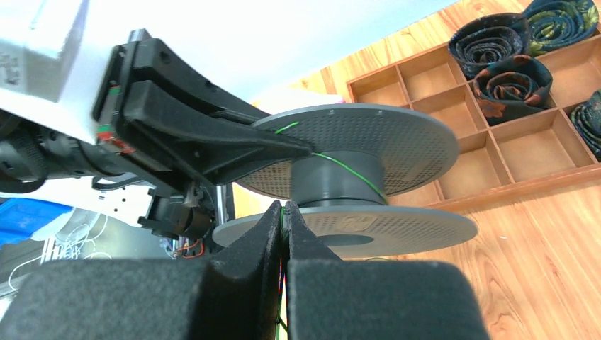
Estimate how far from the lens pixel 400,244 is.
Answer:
Around 0.237 meters.
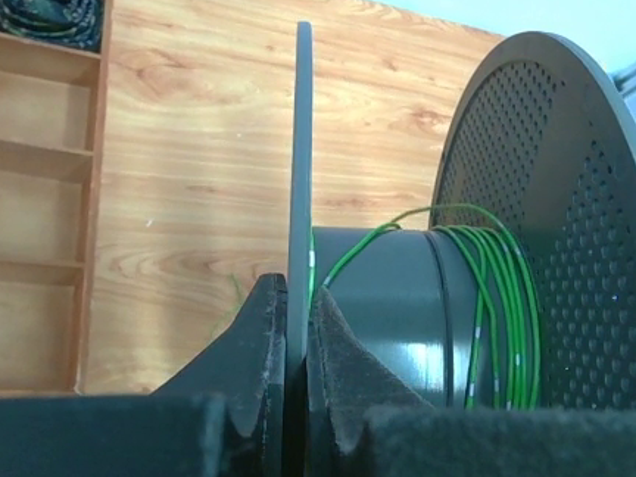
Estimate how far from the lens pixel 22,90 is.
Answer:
Around 0.485 meters.
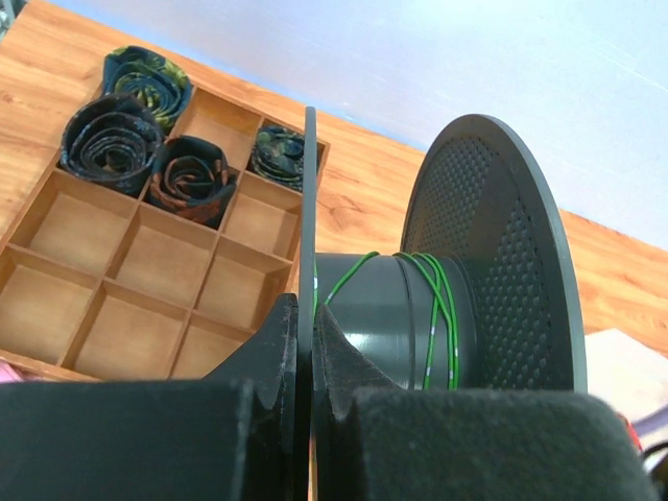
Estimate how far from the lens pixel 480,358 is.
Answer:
Around 0.156 meters.
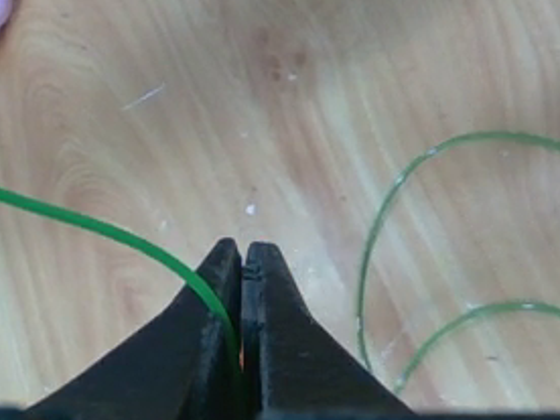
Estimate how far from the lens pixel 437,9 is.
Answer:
Around 0.296 meters.
